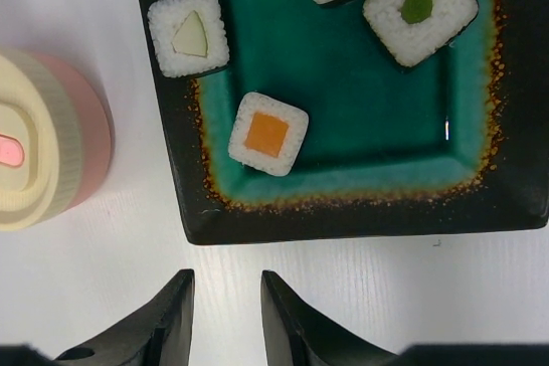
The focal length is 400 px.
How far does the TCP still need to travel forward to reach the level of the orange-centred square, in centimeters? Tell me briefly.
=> Approximately 10.3 centimeters.
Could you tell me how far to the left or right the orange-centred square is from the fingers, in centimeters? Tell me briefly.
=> Roughly 2.3 centimeters right for the orange-centred square.
